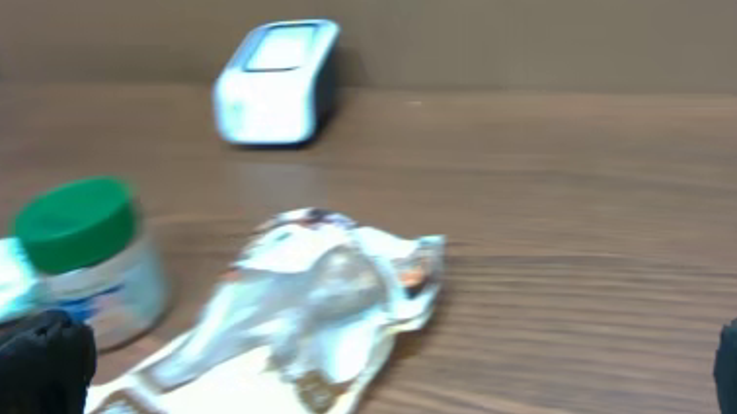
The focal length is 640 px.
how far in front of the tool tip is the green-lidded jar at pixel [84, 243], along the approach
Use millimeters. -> 209 millimeters.
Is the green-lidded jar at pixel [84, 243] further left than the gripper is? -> Yes.
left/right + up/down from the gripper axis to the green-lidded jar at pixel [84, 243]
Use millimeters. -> Left 181 millimeters and down 135 millimeters.
